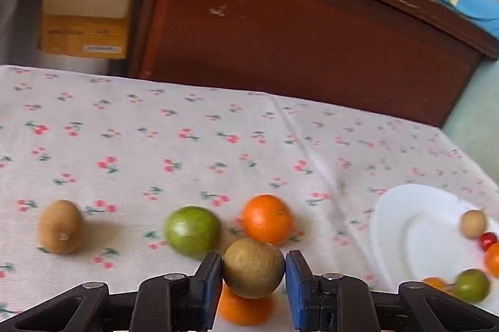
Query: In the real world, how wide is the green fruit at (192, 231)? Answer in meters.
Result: roughly 0.032 meters
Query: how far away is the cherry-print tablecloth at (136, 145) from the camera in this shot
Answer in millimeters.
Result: roughly 269 millimeters
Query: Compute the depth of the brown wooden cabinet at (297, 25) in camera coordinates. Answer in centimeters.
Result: roughly 38.3 centimeters
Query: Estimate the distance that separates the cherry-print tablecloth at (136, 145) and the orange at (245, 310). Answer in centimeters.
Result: roughly 15.4 centimeters
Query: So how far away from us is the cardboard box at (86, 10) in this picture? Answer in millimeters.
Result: roughly 426 millimeters
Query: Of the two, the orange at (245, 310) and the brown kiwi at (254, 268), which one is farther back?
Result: the orange
